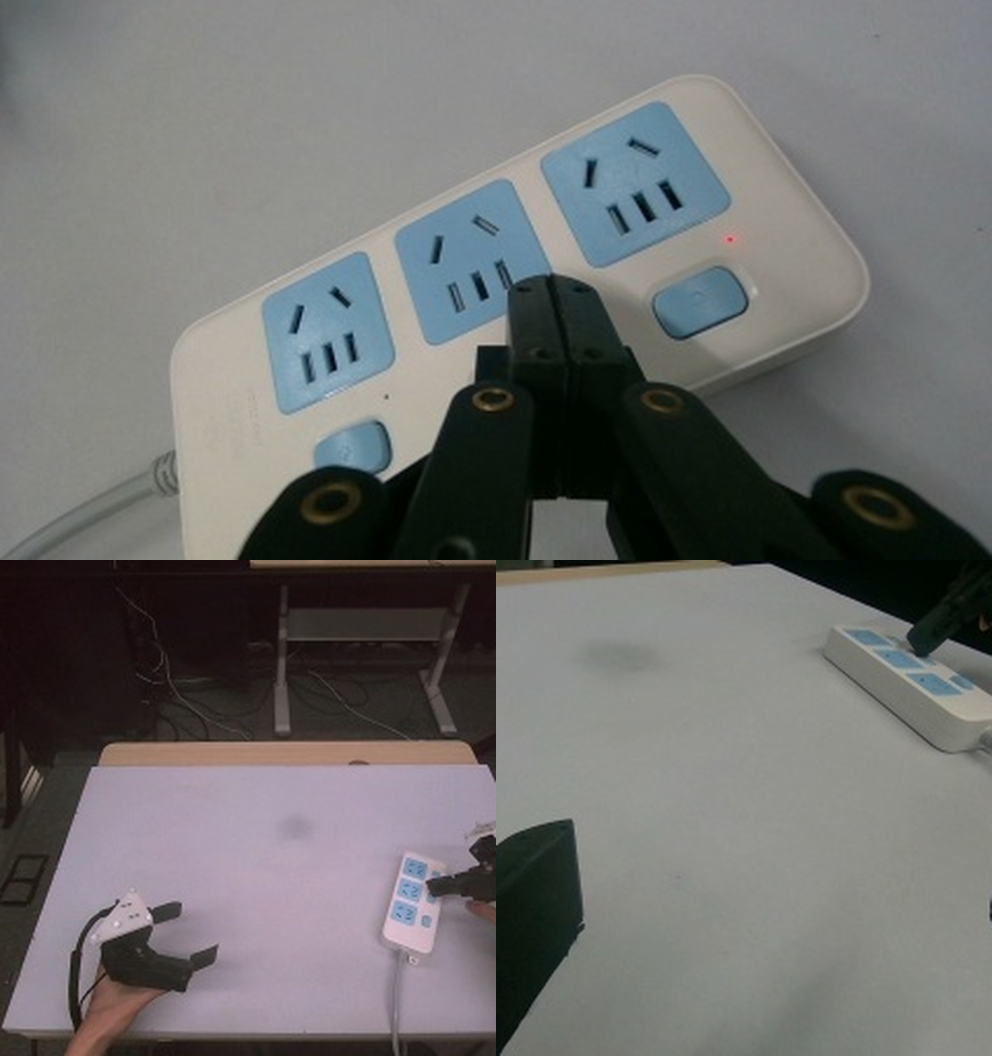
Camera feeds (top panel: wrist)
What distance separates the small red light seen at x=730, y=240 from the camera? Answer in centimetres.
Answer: Maybe 10.6 centimetres.
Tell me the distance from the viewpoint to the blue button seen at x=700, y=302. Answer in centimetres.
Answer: It's about 10.4 centimetres away.
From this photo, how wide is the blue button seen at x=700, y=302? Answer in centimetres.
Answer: I'd estimate 1.1 centimetres.
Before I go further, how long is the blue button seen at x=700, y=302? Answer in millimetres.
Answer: I'd say 18 millimetres.
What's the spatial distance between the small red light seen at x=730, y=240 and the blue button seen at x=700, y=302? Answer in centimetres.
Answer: They're about 1.5 centimetres apart.
